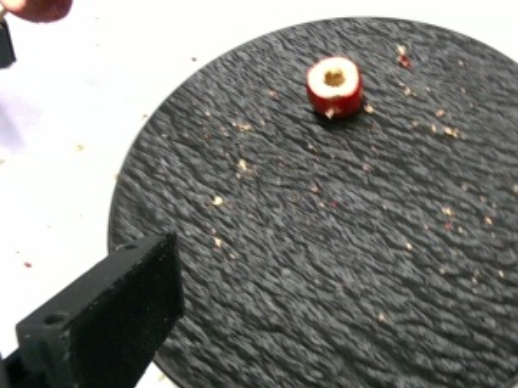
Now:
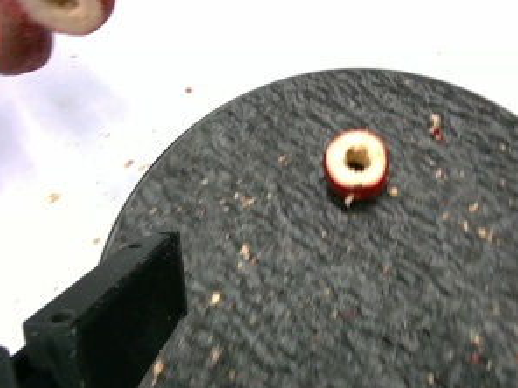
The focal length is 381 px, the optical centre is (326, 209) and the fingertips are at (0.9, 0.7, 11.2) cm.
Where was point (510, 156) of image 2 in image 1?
[467, 69]
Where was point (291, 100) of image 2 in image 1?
[278, 48]
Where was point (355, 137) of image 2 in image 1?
[332, 62]
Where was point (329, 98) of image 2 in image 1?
[311, 44]
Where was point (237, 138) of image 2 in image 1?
[233, 80]
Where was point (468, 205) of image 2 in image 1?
[434, 112]
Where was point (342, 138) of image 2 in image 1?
[320, 64]
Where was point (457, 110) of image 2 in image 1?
[420, 40]
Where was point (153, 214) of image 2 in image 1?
[164, 138]
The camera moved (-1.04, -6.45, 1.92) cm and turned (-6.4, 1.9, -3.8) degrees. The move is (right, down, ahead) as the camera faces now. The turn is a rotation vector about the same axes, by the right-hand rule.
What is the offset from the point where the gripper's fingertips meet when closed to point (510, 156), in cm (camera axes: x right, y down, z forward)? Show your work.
Match in image 1: (467, 69)
Lens distortion: small
Without the rotation = (467, 69) rotated by (6.4, -1.9, 3.8) degrees = (470, 30)
Disparity in y = 30 - 156 = -126 px
Pixels from centre = 30 - 209 = -179 px
Depth = (focal length · move down - pixels from centre · move ahead) / disparity = (381 · (-6.45) - (-179) · 1.92) / (-126) = (-2457.45 - (-343.68)) / (-126) = -2113.77 / (-126) = 16.8 cm
Right of the camera = (x - centre x) · depth / focal length = (510 - 326) · 16.8 / 381 = 8.1 cm
Down from the camera = (y - centre y) · depth / focal length = (156 - 209) · 16.8 / 381 = -2.3 cm
Offset = (right, down, depth) - fingertips = (8.1, -2.3, 16.8) - (0.9, 0.7, 11.2) = (7.2, -3.0, 5.6) cm
Is that point where the fingertips would close? no
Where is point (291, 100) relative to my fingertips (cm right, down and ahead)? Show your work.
Match in image 1: (278, 48)
Lens distortion: small
Without the rotation = (278, 48) rotated by (6.4, -1.9, 3.8) degrees = (275, -9)
Disparity in y = -9 - 100 = -109 px
Pixels from centre = -9 - 209 = -218 px
Depth = (focal length · move down - pixels from centre · move ahead) / disparity = (381 · (-6.45) - (-218) · 1.92) / (-109) = (-2457.45 - (-418.56)) / (-109) = -2038.89 / (-109) = 18.7 cm
Right of the camera = (x - centre x) · depth / focal length = (291 - 326) · 18.7 / 381 = -1.7 cm
Down from the camera = (y - centre y) · depth / focal length = (100 - 209) · 18.7 / 381 = -5.3 cm
Offset = (right, down, depth) - fingertips = (-1.7, -5.3, 18.7) - (0.9, 0.7, 11.2) = (-2.6, -6.0, 7.5) cm
Is that point where the fingertips would close? no
